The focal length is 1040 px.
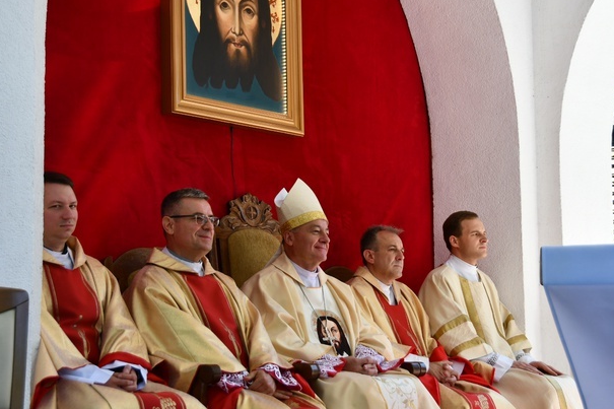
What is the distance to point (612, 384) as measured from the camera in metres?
1.94

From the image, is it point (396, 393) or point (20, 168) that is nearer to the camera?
point (20, 168)

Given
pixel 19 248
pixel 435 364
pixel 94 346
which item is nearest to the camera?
pixel 19 248

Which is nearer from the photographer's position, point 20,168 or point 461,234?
point 20,168

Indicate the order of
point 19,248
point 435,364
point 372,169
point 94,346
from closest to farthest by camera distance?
point 19,248 → point 94,346 → point 435,364 → point 372,169

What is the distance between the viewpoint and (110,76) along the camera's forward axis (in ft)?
17.7

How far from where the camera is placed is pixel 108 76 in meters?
5.39

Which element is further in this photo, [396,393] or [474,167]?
[474,167]

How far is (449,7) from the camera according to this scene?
7605 millimetres

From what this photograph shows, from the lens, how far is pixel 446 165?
782 cm

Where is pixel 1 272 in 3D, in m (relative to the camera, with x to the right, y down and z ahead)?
(-1.09, 0.24, 3.74)

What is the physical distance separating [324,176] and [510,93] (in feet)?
5.48

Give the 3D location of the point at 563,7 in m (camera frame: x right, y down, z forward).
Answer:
(1.91, -1.47, 7.75)

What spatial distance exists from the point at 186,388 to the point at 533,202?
3.91m

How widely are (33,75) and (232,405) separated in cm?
164

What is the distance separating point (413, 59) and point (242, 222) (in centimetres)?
254

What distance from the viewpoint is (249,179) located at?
617cm

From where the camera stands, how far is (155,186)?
562cm

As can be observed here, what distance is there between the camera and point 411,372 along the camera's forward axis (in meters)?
5.60

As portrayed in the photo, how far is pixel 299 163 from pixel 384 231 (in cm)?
71

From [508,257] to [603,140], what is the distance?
1.35 m

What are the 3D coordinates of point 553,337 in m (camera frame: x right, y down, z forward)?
(1.82, 0.98, 7.67)

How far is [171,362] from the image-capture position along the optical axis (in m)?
4.66
